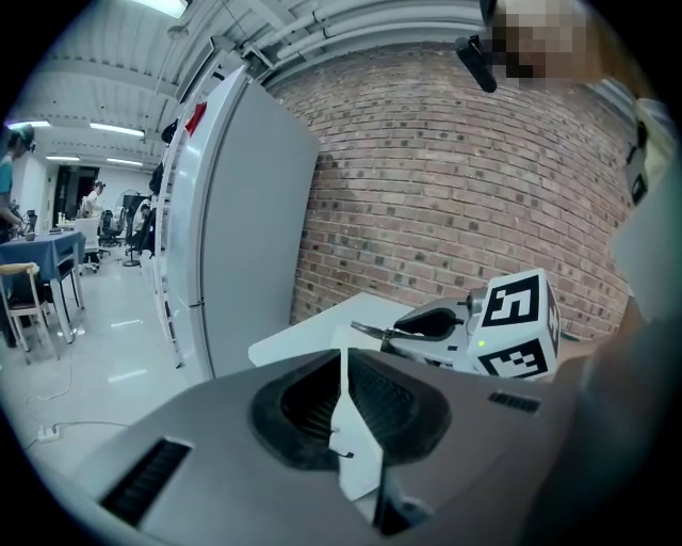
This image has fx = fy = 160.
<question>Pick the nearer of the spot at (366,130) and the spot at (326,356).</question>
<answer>spot at (326,356)</answer>
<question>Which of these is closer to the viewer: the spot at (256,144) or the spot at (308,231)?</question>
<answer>spot at (256,144)</answer>
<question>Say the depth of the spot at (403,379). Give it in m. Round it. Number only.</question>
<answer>0.06</answer>
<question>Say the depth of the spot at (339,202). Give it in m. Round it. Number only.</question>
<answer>0.80</answer>
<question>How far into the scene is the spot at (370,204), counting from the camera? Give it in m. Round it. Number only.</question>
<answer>0.73</answer>
